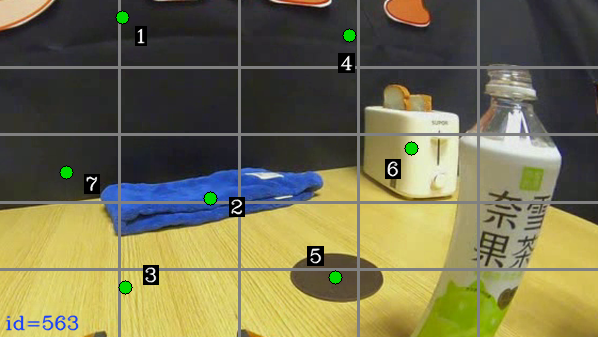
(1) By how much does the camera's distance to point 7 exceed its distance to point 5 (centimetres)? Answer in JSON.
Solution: {"result_cm": 17.9}
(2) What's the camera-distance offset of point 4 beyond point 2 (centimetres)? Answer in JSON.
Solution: {"result_cm": 14.0}
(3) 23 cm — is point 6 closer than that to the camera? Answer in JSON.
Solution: {"result": false}
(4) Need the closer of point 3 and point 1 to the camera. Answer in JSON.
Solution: {"result": "point 3"}
